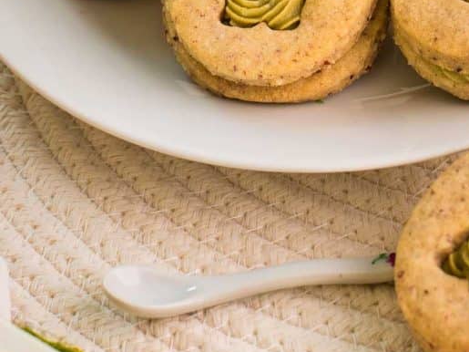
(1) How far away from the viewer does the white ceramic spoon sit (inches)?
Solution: 22.2
